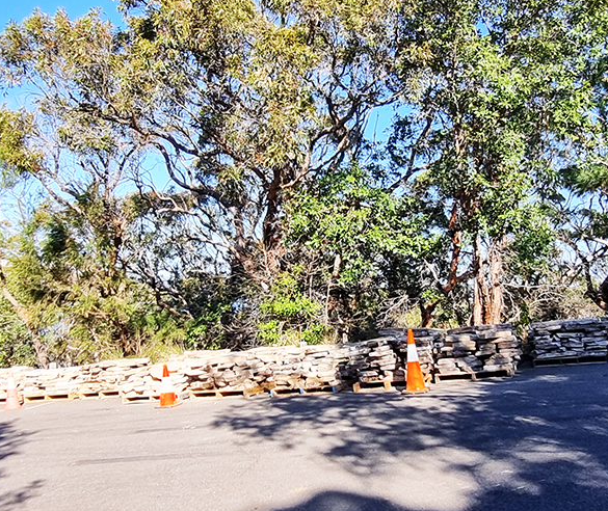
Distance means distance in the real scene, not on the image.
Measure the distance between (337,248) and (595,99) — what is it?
906 cm

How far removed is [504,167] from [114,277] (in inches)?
437

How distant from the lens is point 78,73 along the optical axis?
13200 millimetres

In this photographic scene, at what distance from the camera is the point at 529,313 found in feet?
49.2

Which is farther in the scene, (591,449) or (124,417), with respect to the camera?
(124,417)

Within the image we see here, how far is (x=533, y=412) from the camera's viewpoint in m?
5.50

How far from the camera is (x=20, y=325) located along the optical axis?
2094 centimetres

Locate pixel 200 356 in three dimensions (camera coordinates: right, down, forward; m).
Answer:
(-2.04, 1.99, 10.04)

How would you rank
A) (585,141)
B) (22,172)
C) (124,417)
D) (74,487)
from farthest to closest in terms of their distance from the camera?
1. (22,172)
2. (585,141)
3. (124,417)
4. (74,487)

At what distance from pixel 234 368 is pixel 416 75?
814cm

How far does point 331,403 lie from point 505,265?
8.44m

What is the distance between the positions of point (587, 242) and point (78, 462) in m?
18.1

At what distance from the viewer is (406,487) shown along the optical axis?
377 centimetres

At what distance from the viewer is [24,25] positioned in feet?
44.2

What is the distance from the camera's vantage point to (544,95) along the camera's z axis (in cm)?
1183

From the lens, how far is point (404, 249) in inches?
484

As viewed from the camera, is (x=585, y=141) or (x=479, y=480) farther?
(x=585, y=141)

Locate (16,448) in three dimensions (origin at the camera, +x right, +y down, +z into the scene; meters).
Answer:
(-3.65, 2.44, 6.47)

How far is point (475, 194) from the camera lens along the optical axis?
39.5 feet

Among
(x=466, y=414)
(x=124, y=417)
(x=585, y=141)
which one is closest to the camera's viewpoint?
(x=466, y=414)

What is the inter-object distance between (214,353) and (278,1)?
8312 millimetres

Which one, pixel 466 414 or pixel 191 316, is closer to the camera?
pixel 466 414

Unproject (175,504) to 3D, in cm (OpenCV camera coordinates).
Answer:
(-99, 191, 392)
